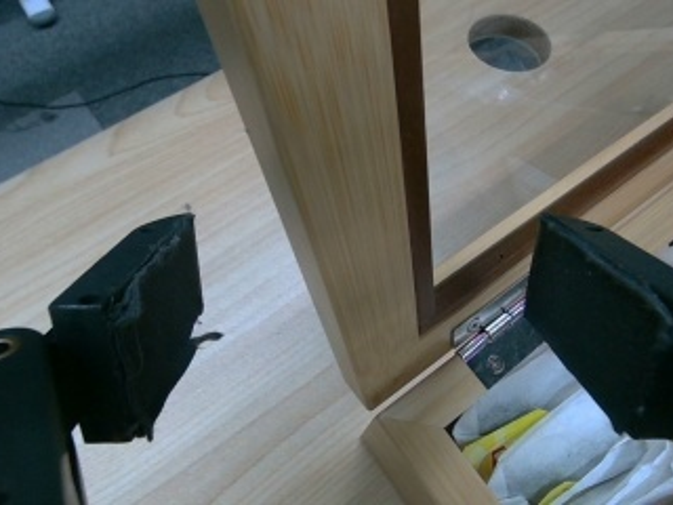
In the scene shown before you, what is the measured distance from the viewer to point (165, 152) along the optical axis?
0.239 meters

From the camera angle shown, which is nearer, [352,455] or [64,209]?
[352,455]

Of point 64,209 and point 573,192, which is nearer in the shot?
point 573,192

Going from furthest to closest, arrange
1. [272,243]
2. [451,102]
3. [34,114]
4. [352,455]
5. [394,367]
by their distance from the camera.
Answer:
1. [34,114]
2. [451,102]
3. [272,243]
4. [352,455]
5. [394,367]

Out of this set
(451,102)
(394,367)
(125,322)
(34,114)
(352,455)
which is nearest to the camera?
(125,322)

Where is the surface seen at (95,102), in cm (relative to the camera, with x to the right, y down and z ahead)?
(-59.9, -37.4, 112.0)

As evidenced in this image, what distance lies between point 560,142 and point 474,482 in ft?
0.649

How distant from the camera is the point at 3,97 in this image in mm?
1125

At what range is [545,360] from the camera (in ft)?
0.456

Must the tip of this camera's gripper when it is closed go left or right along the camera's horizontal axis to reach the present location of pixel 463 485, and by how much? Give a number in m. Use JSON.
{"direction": "right", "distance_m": 0.020}

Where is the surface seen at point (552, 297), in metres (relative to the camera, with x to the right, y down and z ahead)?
(0.038, 0.008, 0.081)

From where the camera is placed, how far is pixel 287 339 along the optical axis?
7.72 inches

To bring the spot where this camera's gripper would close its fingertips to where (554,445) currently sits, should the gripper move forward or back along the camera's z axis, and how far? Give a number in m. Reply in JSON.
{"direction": "forward", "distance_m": 0.022}

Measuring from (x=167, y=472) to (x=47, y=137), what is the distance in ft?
3.780

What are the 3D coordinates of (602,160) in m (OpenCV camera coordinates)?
(0.075, -0.026, 0.128)

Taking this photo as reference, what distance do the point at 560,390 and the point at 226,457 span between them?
12.3 centimetres

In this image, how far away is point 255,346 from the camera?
19.5 cm

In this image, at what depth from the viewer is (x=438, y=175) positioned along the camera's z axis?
0.234 meters

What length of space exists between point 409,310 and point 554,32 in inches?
10.39

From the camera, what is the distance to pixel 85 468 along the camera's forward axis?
174 millimetres

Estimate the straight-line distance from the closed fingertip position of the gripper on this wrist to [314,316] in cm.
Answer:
9.3

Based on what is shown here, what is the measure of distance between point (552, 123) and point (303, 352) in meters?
0.183

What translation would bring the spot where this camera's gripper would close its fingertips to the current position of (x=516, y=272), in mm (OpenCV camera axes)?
(37, -1, 6)

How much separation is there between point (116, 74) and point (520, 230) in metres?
1.295

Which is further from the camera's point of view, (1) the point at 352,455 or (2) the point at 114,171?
(2) the point at 114,171

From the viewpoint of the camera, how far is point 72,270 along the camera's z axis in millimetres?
210

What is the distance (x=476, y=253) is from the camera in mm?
114
